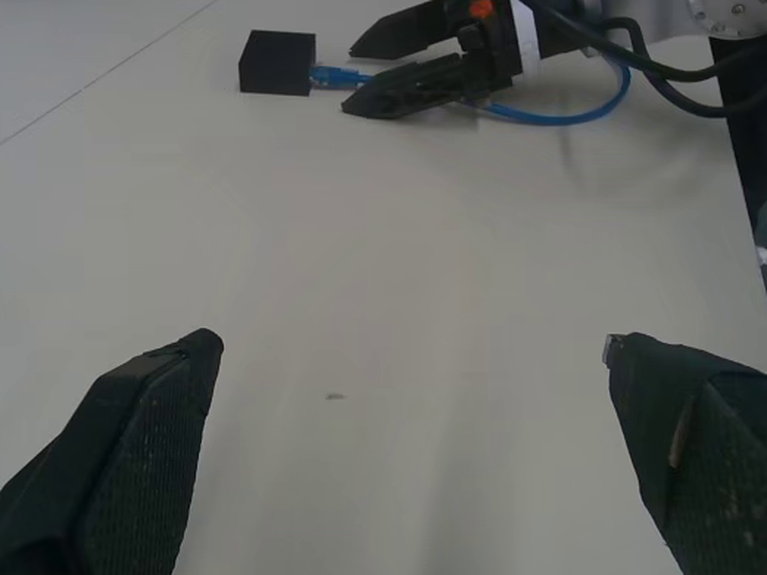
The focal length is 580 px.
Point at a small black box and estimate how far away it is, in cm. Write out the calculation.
Location: (276, 62)
Opposite edges: (240, 61), (312, 64)
Size in the image = sqrt((312 - 240)^2 + (64 - 61)^2) = 72 px
True size: about 4.4 cm
Distance from the camera = focal length * true size / size in the image = 580 * 4.4 / 72 = 35.4 cm
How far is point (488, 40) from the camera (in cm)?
30.5
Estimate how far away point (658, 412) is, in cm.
8.3
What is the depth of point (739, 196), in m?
0.32
